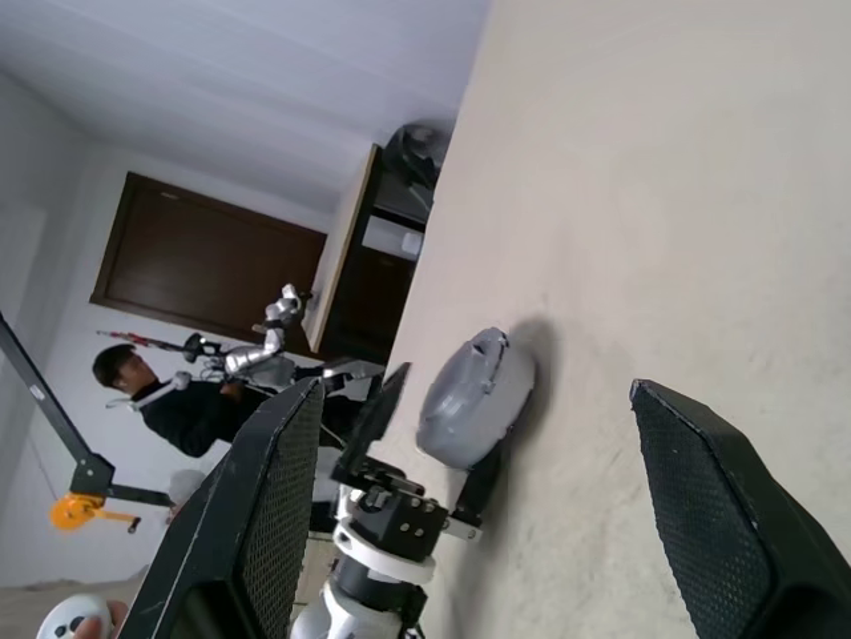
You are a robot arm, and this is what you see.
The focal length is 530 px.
Input: Is the puck small enough across to fit a 200 millimetres opening? (Y/N)
Output: Y
